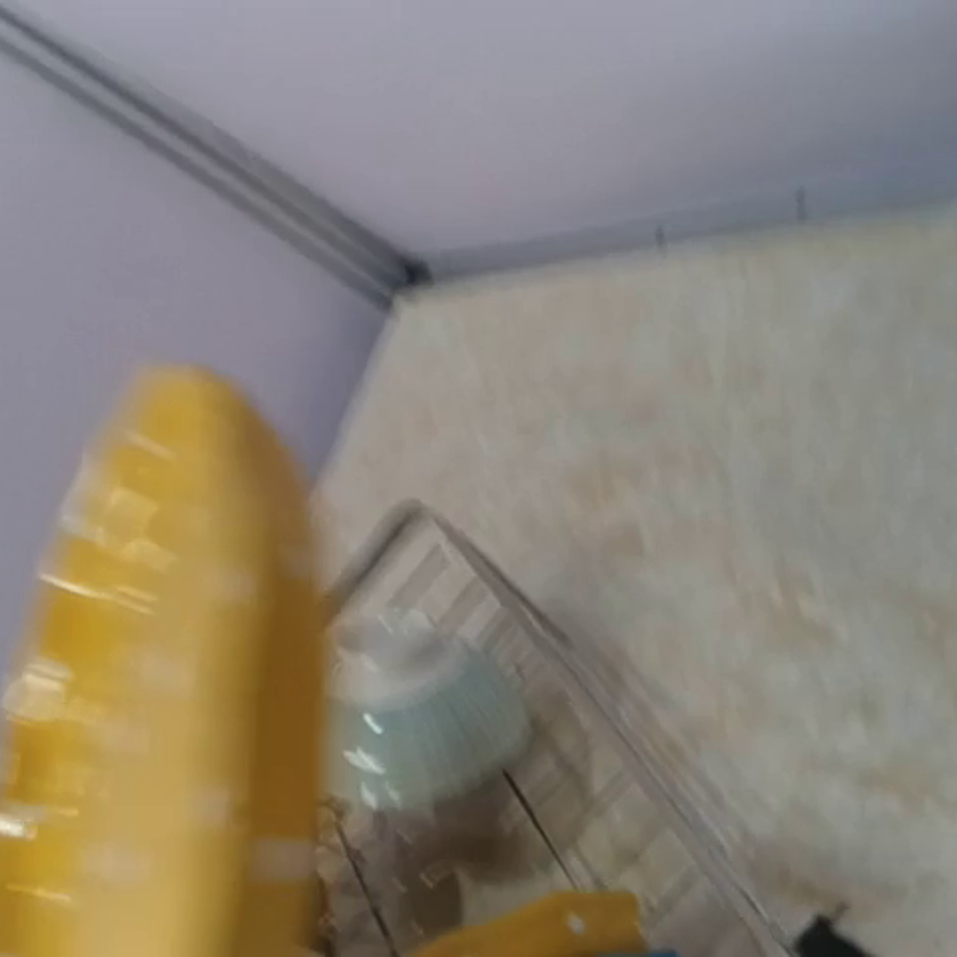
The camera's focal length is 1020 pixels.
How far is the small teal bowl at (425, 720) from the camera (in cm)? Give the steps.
Physical span ≈ 8.4 cm
Edges: (429, 625), (429, 806)
Span in pixels = 806 - 625 = 181 px
Distance from the camera = focal length × physical span / span in pixels = 1020 × 8.4 / 181 = 47.3 cm
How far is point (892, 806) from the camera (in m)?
0.360
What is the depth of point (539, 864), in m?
0.485
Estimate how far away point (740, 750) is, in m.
0.425
